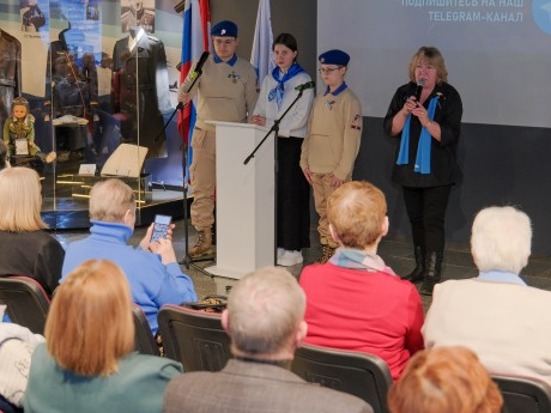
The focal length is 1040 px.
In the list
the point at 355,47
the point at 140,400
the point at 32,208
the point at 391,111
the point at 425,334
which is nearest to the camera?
the point at 140,400

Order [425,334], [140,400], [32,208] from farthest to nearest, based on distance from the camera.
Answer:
[32,208]
[425,334]
[140,400]

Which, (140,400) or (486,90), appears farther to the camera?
(486,90)

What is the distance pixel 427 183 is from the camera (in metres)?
6.34

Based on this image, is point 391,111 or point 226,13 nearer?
point 391,111

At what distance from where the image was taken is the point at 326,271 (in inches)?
133

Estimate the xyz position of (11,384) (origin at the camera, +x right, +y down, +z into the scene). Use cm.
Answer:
(-77, 52, 301)

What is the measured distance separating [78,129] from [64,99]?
0.28 meters

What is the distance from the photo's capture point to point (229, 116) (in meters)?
7.34

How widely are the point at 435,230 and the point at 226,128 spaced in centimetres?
149

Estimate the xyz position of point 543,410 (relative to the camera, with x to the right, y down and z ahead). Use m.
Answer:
(0.74, 0.56, 2.88)

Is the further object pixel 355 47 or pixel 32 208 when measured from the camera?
pixel 355 47

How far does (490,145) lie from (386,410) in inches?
186

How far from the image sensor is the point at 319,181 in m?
7.04

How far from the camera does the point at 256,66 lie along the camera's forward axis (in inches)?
310

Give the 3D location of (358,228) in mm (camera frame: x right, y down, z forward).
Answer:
(279, 72, 3481)

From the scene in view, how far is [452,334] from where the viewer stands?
3.12 meters

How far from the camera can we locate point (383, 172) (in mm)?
8208

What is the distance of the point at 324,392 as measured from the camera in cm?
241

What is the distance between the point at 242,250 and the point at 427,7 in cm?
236

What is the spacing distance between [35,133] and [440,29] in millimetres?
3321

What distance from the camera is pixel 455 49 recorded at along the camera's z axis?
7547 mm

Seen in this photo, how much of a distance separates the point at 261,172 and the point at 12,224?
271 cm
